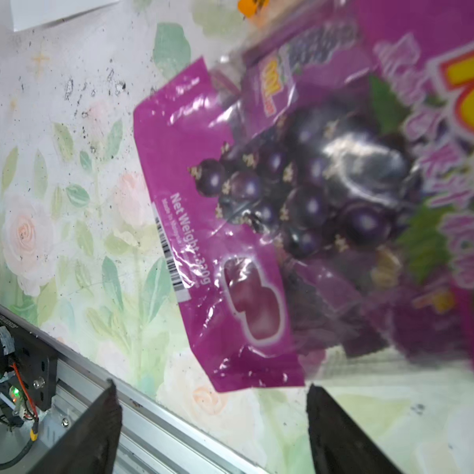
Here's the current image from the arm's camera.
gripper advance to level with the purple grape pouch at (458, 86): 2.5 centimetres
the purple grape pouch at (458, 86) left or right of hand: right
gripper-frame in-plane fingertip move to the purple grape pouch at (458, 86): right: 7.1 centimetres / up: 9.3 centimetres
